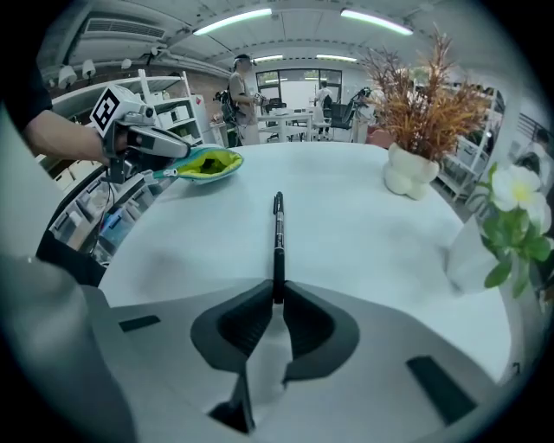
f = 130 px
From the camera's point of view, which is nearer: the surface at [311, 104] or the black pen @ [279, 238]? black pen @ [279, 238]
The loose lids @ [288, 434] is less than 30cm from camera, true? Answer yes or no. Not in this picture.
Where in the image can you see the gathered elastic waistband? Can't see any gathered elastic waistband.
